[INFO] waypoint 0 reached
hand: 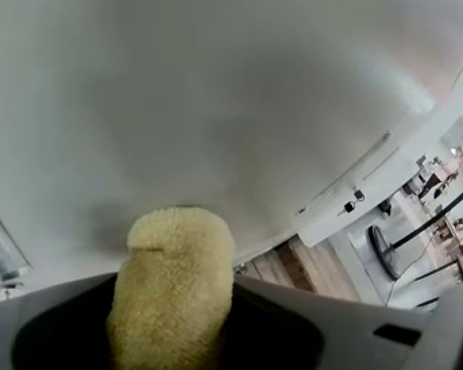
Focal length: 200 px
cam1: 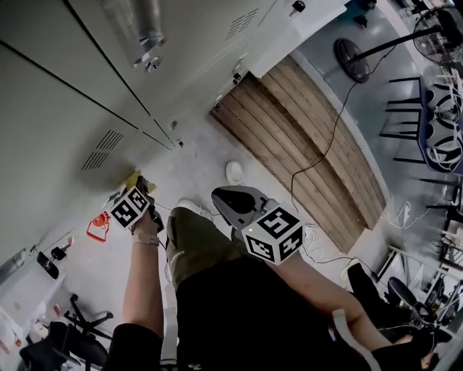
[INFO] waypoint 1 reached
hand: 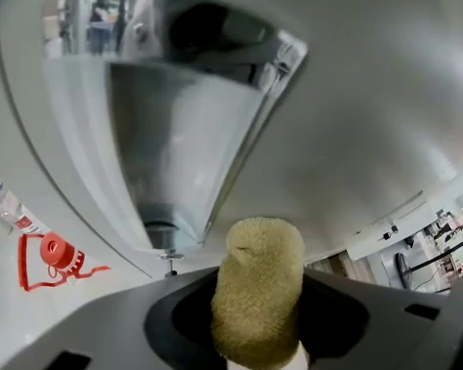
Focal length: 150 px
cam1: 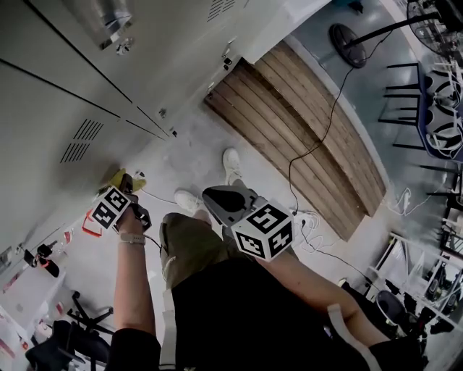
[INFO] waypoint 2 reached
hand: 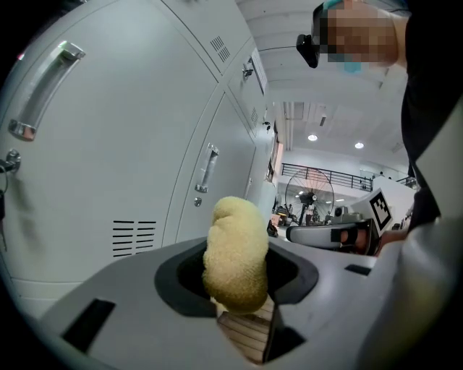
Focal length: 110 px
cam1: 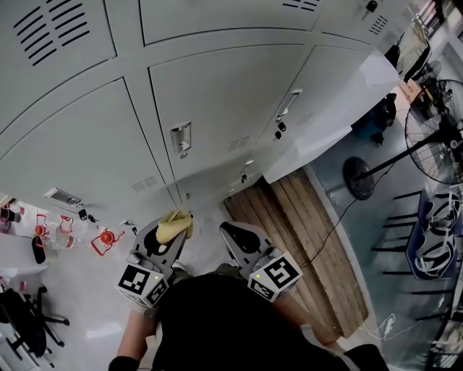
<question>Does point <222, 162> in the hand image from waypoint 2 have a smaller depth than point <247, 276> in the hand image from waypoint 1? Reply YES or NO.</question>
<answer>NO</answer>
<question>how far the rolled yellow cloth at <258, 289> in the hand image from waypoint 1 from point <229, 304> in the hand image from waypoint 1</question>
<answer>19 mm</answer>
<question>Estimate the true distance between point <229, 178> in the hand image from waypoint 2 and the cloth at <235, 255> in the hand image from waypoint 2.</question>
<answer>276 mm</answer>
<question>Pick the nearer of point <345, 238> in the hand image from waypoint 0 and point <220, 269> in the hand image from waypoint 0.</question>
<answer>point <220, 269> in the hand image from waypoint 0</answer>
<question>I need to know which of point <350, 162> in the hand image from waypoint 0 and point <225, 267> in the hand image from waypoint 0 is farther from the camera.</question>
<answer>point <350, 162> in the hand image from waypoint 0</answer>
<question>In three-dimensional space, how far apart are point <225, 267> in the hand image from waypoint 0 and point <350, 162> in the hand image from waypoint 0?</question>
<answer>168 mm</answer>
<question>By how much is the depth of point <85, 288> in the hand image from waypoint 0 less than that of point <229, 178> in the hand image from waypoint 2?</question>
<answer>278 mm</answer>
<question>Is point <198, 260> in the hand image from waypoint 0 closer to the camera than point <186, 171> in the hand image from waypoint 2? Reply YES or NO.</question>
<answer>YES</answer>
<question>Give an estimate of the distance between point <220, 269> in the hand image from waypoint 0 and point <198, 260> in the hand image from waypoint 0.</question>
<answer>11 mm</answer>
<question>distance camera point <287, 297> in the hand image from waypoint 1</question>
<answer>66 mm</answer>
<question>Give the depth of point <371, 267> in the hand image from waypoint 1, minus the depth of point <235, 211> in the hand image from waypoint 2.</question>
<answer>641 mm</answer>
